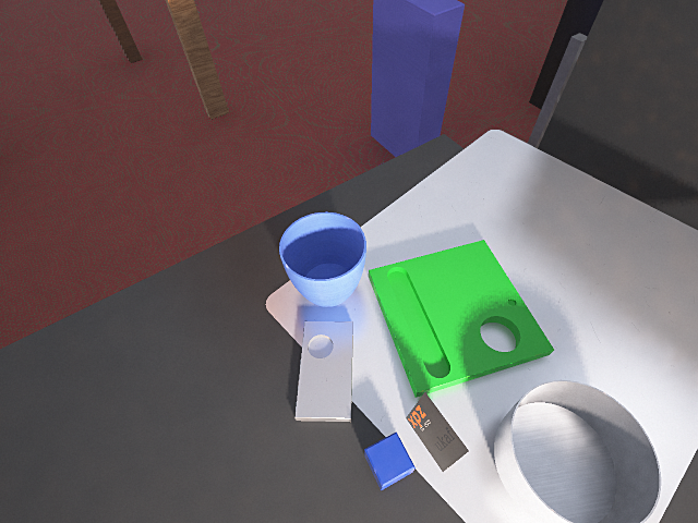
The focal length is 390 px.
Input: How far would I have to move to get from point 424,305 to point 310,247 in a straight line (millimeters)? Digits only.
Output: 139
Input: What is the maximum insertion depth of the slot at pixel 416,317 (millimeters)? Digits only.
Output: 9
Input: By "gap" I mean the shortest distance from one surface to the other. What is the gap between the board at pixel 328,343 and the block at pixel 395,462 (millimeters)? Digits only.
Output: 30
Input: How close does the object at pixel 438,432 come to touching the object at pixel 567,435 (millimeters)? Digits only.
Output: 31
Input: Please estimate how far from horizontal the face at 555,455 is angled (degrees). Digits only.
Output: 0
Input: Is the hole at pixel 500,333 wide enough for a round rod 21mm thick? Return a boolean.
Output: true
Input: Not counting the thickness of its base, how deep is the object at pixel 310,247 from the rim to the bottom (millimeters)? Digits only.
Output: 71
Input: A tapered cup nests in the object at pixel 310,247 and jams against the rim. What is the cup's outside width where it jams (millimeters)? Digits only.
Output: 81
